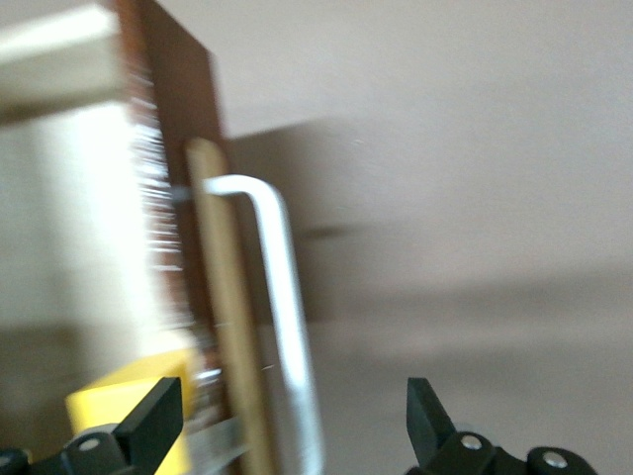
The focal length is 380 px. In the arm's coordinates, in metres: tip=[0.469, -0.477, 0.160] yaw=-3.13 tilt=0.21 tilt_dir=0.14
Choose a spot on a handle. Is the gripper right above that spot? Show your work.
Handle: pixel (304, 386)
Spot straight below the gripper: (349, 290)
Gap right in the image: about -0.003 m
Gap up in the image: about -0.014 m
Image right, in the arm's axes = (cos(yaw), sin(yaw)) = (cos(-3.13), sin(-3.13)) = (-1.000, -0.012)
Image up, in the arm's axes = (-sin(yaw), cos(yaw)) = (0.012, -1.000)
Move = gap right * image right + gap up * image up = -0.003 * (-1.000, -0.012) + (-0.014) * (0.012, -1.000) = (0.003, 0.014) m
Goal = tip + move = (0.469, -0.477) + (0.003, 0.014) = (0.472, -0.463) m
Length of the move = sqrt(0.003^2 + 0.014^2) = 0.014 m
Lined up (within 0.02 m)? 0.014 < 0.02, so yes
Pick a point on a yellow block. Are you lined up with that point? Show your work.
Yellow block: pixel (102, 403)
Spot straight below the gripper: (349, 290)
Gap right in the image: about -0.085 m
Gap up in the image: about -0.008 m
Image right, in the arm's axes = (cos(yaw), sin(yaw)) = (cos(-3.13), sin(-3.13)) = (-1.000, -0.012)
Image up, in the arm's axes = (-sin(yaw), cos(yaw)) = (0.012, -1.000)
Move = gap right * image right + gap up * image up = -0.085 * (-1.000, -0.012) + (-0.008) * (0.012, -1.000) = (0.085, 0.009) m
Goal = tip + move = (0.469, -0.477) + (0.085, 0.009) = (0.554, -0.468) m
Length of the move = sqrt(0.085^2 + 0.009^2) = 0.085 m
Lined up (within 0.02 m)? 0.085 >= 0.02, so no
